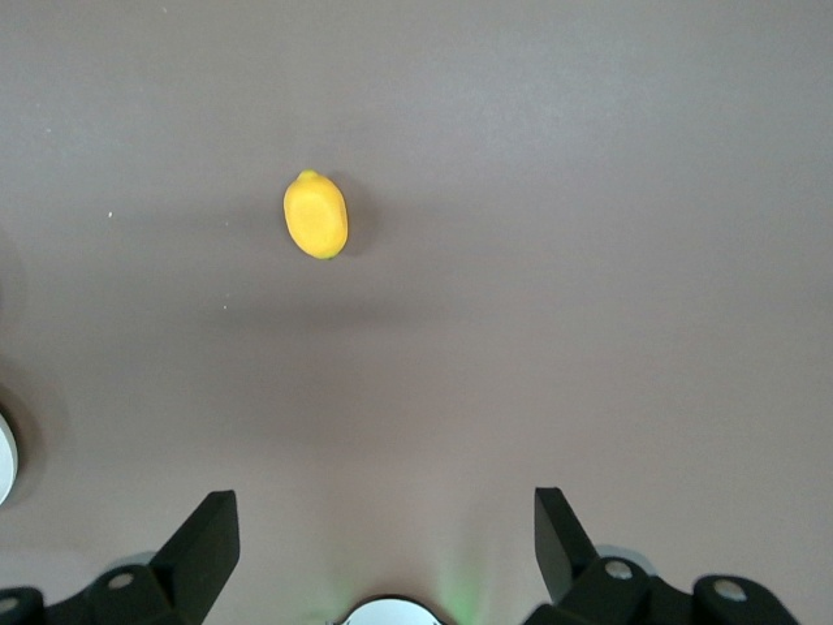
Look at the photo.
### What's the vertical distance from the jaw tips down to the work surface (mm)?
I'd estimate 420mm.

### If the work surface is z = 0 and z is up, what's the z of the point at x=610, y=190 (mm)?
Its height is 0mm.

